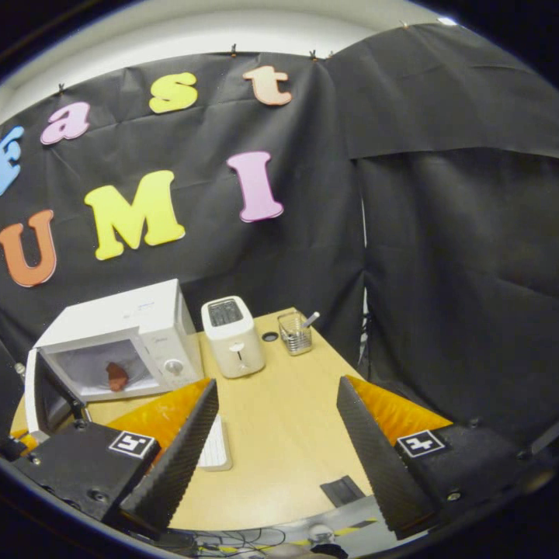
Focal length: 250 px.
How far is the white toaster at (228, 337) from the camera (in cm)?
62.5
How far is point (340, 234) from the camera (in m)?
1.030
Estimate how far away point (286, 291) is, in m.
1.057
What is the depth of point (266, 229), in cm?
94.7
